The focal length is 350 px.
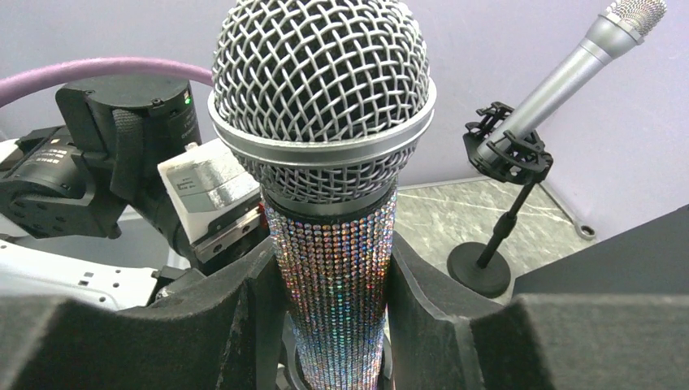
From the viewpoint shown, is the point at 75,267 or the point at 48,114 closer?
the point at 75,267

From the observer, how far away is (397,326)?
10.5 cm

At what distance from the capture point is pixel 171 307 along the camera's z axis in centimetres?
7.0

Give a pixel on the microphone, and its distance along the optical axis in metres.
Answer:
(325, 203), 0.079 metres

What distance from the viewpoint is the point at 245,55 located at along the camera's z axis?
0.064 m

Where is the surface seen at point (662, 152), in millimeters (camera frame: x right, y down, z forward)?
(516, -68, 577)

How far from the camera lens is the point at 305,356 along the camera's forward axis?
129 millimetres

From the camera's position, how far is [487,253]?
58.4cm

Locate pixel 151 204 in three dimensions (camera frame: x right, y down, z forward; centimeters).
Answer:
(-13.4, 0.7, 23.6)

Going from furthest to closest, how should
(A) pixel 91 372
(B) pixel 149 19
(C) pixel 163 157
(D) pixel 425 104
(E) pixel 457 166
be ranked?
(E) pixel 457 166, (B) pixel 149 19, (C) pixel 163 157, (D) pixel 425 104, (A) pixel 91 372

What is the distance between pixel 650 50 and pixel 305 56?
2.478ft

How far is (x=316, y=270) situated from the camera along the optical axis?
94 millimetres

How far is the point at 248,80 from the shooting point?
6.4 centimetres

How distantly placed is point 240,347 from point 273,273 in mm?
32

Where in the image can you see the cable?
[106, 69]

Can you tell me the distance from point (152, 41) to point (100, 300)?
0.332 m

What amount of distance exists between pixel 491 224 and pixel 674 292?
370 millimetres

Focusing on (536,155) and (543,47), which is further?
(543,47)

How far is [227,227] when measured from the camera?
7.70 inches
